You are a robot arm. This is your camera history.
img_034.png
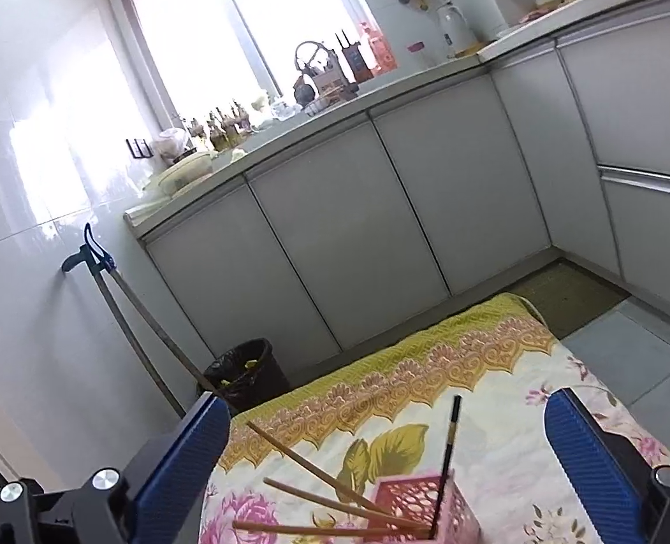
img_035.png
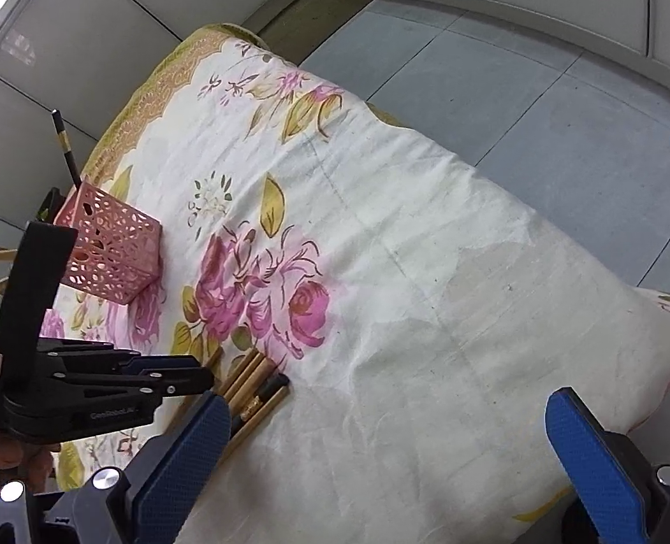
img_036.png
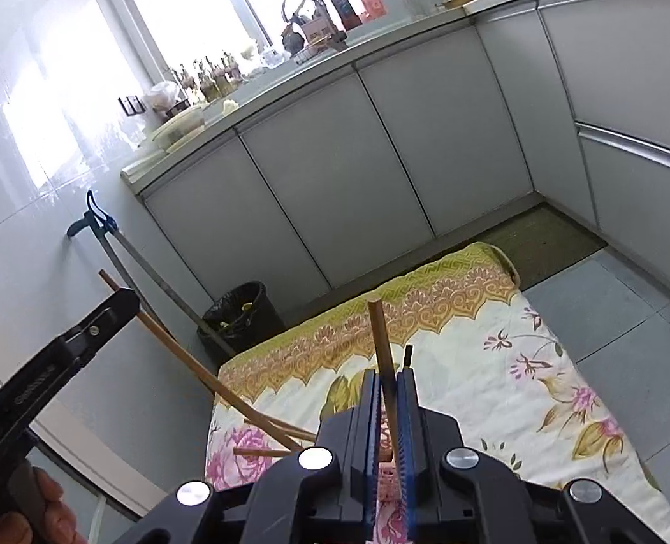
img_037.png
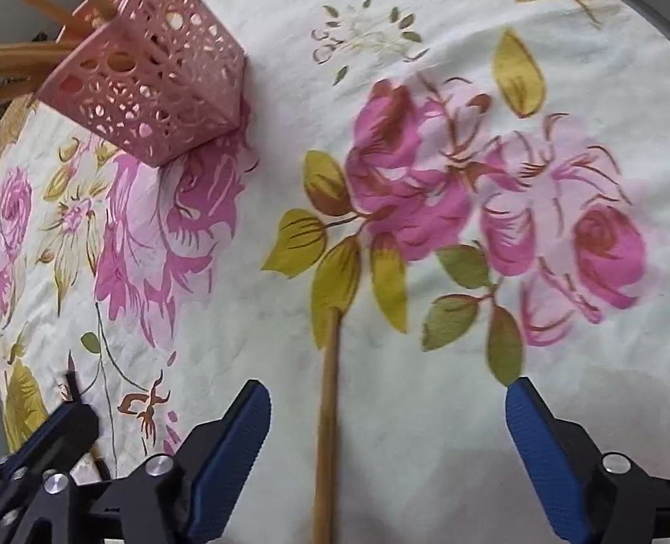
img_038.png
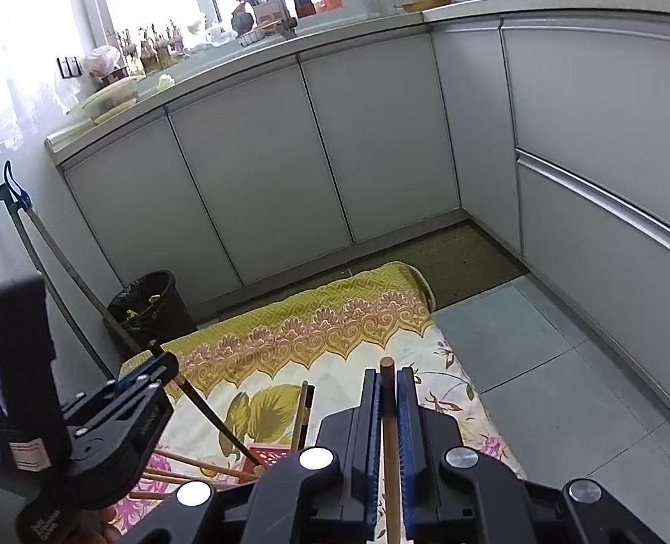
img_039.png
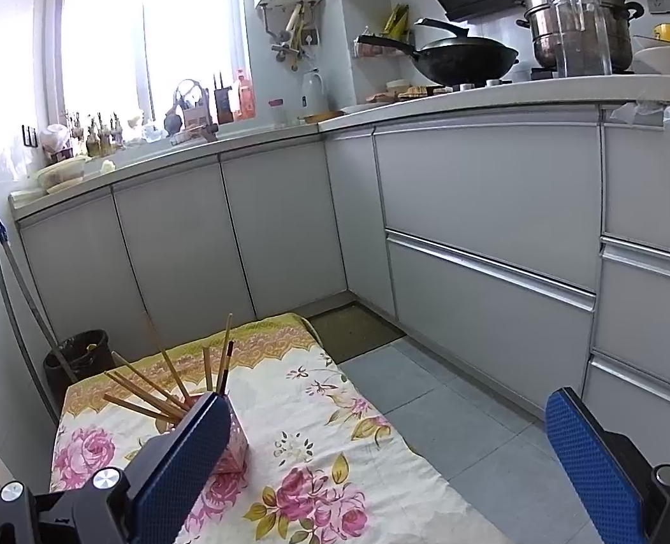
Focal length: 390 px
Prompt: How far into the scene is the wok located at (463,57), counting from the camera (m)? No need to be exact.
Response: 0.94 m

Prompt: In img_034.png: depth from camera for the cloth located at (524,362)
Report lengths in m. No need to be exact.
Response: 0.48 m

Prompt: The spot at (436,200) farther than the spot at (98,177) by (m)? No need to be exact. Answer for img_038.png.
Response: 0.28 m

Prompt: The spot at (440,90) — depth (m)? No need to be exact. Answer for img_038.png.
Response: 1.09 m

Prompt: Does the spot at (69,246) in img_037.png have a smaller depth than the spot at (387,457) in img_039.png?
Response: yes

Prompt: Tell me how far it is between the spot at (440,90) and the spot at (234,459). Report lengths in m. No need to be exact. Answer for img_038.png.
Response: 1.12 m

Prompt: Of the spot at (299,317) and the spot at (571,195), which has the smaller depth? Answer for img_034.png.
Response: the spot at (571,195)

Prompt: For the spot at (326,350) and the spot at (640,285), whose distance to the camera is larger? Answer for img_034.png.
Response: the spot at (326,350)

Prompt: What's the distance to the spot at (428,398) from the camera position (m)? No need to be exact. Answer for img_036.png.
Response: 0.51 m

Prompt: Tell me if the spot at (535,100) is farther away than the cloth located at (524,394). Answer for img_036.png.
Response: yes

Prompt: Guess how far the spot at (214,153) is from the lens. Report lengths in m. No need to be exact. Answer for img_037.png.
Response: 0.21 m

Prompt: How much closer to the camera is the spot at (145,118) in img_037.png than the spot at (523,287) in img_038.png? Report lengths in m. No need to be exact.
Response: 0.85 m

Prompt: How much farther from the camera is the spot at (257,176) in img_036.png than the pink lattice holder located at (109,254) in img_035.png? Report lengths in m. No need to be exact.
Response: 0.88 m

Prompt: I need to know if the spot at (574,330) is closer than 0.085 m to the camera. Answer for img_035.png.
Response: no

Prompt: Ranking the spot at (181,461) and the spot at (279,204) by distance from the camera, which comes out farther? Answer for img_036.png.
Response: the spot at (279,204)

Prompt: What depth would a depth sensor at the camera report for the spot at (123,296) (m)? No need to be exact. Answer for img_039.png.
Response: 1.27 m

